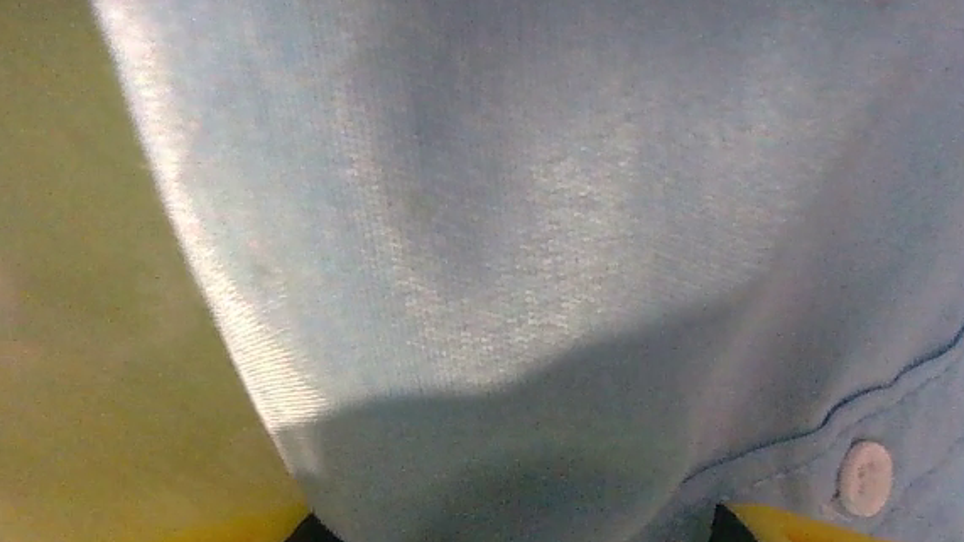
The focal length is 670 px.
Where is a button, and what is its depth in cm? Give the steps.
Pixel: (866, 476)
Edges: (858, 515), (873, 441)
Size in pixels = √((873 − 858)² + (515 − 441)²) = 76 px
Actual size ≈ 1.3 cm
Distance from the camera = focal length × actual size ÷ size in pixels = 670 × 1.3 ÷ 76 = 11.5 cm
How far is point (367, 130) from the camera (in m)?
0.061
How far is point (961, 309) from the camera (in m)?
0.117
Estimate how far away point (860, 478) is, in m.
0.113
